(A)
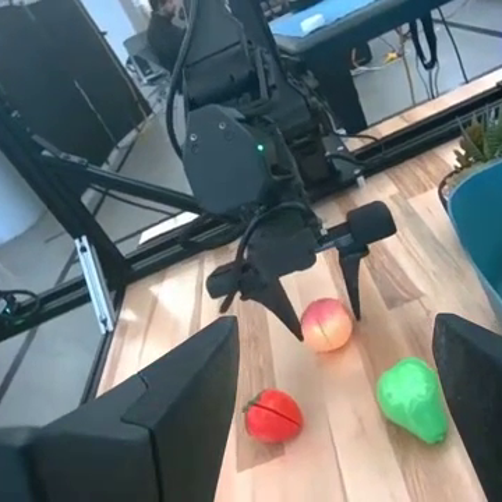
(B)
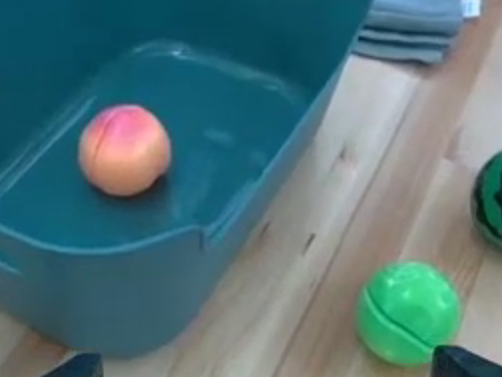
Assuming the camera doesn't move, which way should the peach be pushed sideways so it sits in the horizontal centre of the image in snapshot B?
right
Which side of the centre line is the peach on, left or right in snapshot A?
right
